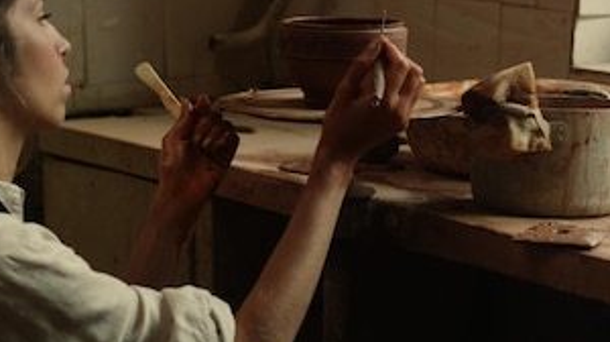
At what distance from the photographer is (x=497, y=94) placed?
1987 mm

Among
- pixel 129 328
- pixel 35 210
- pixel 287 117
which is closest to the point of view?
pixel 129 328

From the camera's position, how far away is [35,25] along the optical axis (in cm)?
177

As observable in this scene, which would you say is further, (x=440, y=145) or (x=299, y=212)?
(x=440, y=145)

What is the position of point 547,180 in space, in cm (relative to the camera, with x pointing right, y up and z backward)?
(34, -1, -204)

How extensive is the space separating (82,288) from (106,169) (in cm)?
139

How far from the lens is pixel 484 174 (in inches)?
82.3

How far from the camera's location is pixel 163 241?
2026mm

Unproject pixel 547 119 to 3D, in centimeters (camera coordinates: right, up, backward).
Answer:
(33, 7, -201)

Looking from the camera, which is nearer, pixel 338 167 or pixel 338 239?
pixel 338 167

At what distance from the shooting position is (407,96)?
6.26ft

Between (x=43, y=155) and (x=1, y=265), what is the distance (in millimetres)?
1638

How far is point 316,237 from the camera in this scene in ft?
5.98

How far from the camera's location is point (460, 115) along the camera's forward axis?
2.19 metres

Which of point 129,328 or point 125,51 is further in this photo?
point 125,51

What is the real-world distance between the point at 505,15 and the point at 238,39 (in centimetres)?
75

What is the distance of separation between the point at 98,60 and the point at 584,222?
1.52m

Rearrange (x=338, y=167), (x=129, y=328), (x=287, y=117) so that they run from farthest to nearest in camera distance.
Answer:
1. (x=287, y=117)
2. (x=338, y=167)
3. (x=129, y=328)

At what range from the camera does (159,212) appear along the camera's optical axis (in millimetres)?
2045

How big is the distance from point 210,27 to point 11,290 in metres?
1.96

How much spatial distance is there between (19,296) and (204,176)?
1.76 feet

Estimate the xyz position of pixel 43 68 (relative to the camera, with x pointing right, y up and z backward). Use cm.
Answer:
(-32, 12, -178)

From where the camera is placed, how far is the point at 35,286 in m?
1.54
